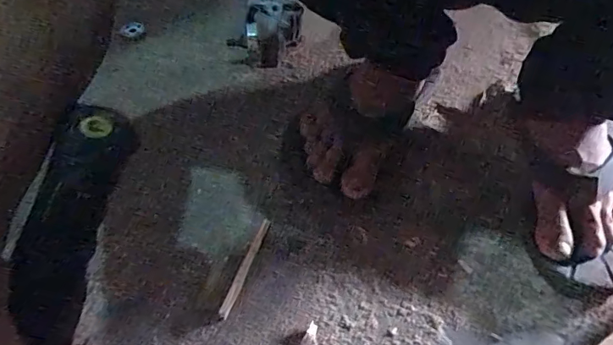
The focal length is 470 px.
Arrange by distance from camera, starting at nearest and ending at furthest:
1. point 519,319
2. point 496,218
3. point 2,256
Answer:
point 2,256 → point 519,319 → point 496,218

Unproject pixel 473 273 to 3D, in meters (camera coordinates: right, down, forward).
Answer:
(0.149, 0.090, 0.421)

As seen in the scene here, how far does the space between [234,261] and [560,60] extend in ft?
1.15

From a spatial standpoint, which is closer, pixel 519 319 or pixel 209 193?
pixel 519 319

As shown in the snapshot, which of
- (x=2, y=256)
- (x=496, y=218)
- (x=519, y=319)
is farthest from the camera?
(x=496, y=218)

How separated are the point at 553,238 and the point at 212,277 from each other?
0.30 m

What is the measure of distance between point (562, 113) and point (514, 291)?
6.75 inches

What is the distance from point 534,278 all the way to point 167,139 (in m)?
0.38

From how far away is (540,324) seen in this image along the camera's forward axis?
1.294 ft

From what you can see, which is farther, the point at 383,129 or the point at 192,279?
the point at 383,129

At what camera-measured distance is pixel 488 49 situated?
2.055ft

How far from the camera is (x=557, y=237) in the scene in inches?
16.25

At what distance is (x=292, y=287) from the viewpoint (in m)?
0.40

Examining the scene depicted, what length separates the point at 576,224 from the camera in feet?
1.38

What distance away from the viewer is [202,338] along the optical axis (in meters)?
0.37

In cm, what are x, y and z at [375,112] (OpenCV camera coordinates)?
(7.0, -6.0, 47.6)

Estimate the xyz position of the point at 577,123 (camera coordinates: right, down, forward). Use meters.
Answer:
(0.249, -0.046, 0.434)

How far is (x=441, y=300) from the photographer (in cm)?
40.3

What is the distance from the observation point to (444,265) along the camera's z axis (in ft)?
1.39

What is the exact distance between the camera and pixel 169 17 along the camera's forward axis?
2.230 feet

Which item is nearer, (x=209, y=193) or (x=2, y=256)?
(x=2, y=256)

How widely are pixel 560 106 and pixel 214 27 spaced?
51.8 cm

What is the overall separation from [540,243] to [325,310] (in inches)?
7.86
